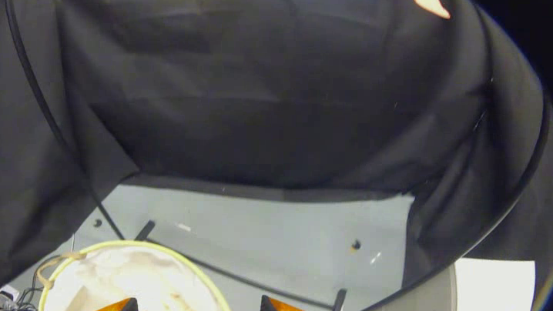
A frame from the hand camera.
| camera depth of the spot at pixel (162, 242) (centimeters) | 85.3 |
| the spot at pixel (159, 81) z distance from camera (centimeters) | 81.7 |
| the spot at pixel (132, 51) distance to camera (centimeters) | 72.6 |
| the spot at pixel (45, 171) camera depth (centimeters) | 61.3 |
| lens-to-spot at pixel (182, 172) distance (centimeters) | 112.7 |
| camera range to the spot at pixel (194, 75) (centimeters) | 81.9 |
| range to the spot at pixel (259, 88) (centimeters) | 87.5 |
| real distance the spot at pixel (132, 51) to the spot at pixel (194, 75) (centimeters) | 26.0 |
